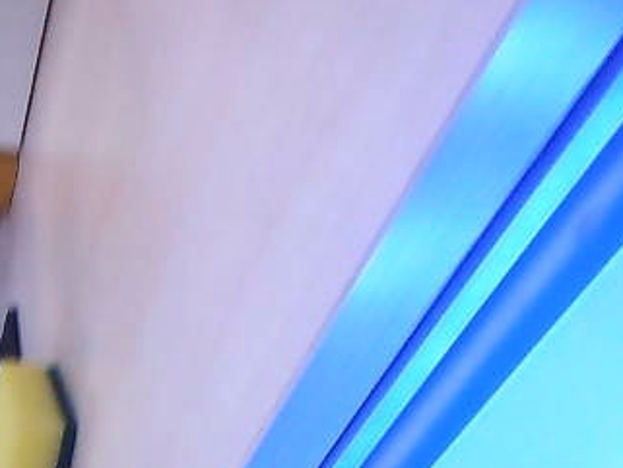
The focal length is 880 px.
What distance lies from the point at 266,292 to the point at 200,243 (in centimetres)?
5.8

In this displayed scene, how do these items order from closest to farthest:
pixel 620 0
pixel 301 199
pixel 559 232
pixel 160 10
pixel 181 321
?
pixel 620 0 → pixel 559 232 → pixel 301 199 → pixel 181 321 → pixel 160 10

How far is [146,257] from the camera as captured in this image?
0.345m

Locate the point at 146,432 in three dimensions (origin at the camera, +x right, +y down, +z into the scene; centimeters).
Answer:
(-6.2, 7.4, 32.5)

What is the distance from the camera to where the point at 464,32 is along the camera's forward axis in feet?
0.561

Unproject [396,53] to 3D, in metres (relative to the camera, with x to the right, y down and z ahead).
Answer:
(0.018, -0.038, 0.193)

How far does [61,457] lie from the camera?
427mm

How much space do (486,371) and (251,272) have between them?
2.79 inches

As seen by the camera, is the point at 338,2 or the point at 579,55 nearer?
the point at 579,55

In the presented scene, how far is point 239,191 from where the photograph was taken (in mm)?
264

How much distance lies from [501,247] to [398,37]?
0.166 ft

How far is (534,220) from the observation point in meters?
0.195

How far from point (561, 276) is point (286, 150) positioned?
0.079 meters

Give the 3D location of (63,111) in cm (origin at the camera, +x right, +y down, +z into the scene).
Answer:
(-14.6, -7.1, 52.1)

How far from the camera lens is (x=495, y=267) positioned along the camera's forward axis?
0.664 feet

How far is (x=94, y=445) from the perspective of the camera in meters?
0.391

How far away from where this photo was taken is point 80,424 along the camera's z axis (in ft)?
1.369

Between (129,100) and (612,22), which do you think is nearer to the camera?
(612,22)

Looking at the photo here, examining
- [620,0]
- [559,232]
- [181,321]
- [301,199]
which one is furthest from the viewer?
[181,321]

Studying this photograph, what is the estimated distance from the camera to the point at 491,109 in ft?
0.560

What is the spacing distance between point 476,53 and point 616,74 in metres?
0.027

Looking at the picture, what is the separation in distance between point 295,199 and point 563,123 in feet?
0.248

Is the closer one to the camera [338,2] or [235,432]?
[338,2]
